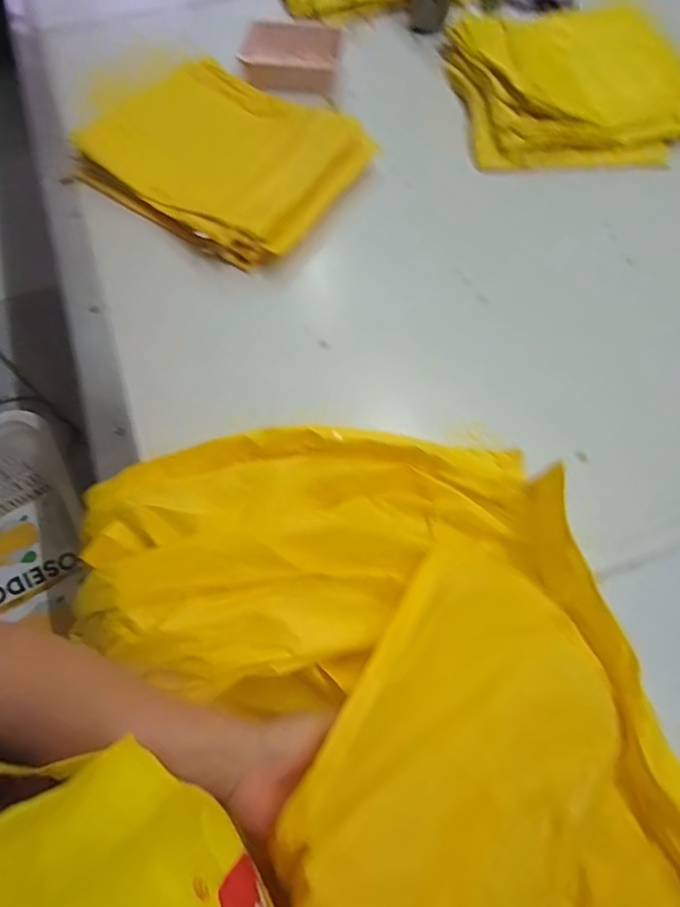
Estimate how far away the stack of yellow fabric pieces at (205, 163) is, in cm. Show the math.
Opposite edges: (93, 90), (332, 209)
Real size ≈ 39.2 cm
Size in the image = √((332 − 93)² + (209 − 90)²) = 267 px
Focal length ≈ 520 px
Depth = focal length × real size ÷ size in the image = 520 × 39.2 ÷ 267 = 76.3 cm
